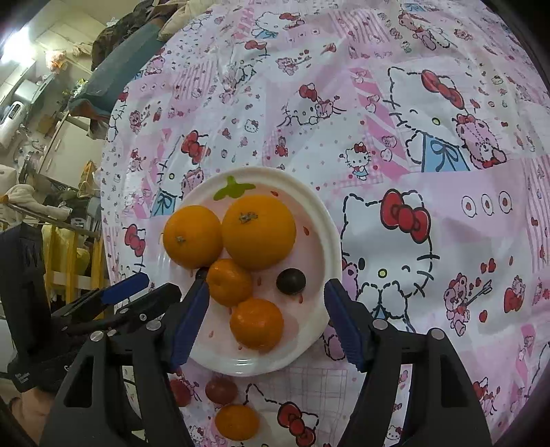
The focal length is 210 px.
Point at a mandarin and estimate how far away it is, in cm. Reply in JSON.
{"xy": [191, 236], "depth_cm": 18.2}
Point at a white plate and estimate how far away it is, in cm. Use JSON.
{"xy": [316, 252], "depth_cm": 17.1}
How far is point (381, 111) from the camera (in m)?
0.163
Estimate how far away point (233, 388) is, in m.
0.170
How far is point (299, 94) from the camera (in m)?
0.203
